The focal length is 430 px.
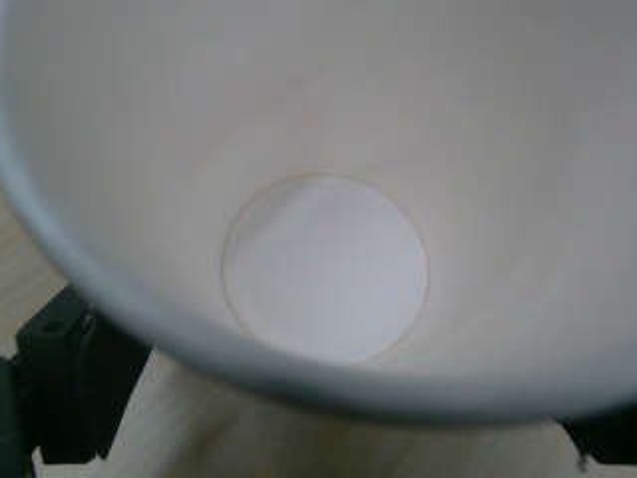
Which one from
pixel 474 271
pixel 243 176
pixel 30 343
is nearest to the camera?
pixel 30 343

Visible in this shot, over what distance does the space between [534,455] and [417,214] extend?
72 millimetres

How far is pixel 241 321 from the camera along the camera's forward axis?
0.376 ft

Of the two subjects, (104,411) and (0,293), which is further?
(0,293)

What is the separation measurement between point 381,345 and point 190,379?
0.175 ft

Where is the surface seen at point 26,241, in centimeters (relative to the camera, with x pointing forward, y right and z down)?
(12.8, -9.2, 0.1)

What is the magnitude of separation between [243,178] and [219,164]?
0.010 metres

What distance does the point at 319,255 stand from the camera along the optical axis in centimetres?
13.4

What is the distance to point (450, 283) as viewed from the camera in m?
0.111

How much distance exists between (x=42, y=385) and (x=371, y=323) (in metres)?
0.085

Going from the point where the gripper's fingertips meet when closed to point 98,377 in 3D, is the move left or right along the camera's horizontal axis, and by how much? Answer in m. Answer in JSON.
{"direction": "left", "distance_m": 0.035}

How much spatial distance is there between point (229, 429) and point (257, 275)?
42mm

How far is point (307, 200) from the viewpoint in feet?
0.460

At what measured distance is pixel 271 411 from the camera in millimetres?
116

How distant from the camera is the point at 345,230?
0.452ft

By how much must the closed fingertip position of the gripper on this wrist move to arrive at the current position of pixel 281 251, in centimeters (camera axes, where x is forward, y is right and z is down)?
(1.9, -1.1, -0.4)

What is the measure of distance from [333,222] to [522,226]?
0.057 meters

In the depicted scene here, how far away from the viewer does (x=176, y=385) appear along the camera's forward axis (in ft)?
0.381

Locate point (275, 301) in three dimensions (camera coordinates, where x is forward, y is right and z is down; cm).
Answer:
(12.5, -1.3, 1.8)

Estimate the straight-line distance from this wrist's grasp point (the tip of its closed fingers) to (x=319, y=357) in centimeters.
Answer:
2.7

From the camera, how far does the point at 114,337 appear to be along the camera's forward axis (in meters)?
0.073

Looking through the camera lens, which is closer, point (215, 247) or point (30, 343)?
point (30, 343)

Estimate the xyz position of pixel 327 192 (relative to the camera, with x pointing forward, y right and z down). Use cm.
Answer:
(14.2, 0.3, -1.5)

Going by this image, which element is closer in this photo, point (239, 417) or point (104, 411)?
point (104, 411)

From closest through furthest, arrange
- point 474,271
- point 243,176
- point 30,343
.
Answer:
point 30,343
point 474,271
point 243,176

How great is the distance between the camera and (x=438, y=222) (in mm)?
122

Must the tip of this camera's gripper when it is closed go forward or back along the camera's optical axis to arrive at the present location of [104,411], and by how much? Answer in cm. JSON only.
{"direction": "back", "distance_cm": 4.5}
